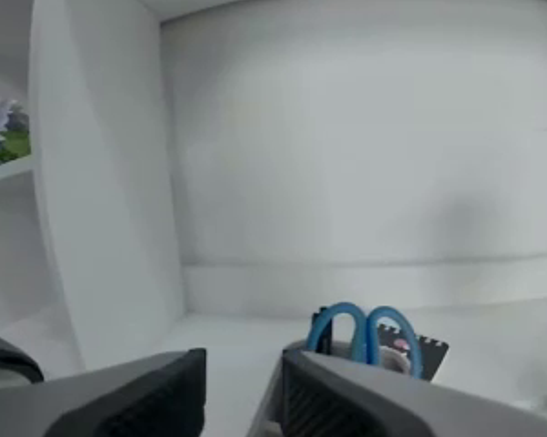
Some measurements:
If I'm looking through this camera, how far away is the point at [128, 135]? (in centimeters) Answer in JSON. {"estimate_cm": 31}
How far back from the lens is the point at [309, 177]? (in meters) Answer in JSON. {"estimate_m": 0.40}
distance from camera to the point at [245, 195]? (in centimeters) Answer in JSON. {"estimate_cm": 42}
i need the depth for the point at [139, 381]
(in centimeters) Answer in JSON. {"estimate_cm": 7}
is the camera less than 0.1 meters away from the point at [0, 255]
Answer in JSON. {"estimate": false}
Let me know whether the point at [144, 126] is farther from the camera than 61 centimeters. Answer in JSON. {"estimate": false}
